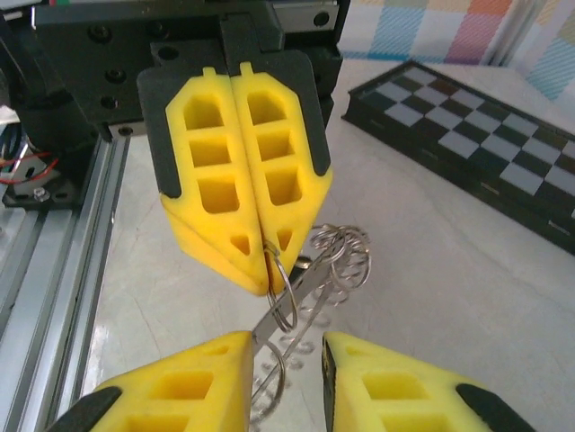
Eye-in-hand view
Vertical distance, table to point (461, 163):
33 millimetres
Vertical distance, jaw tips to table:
187 millimetres
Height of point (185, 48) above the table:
228 millimetres
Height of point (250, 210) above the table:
205 millimetres
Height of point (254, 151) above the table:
215 millimetres
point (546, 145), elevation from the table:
40 millimetres
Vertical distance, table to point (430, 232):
0 millimetres
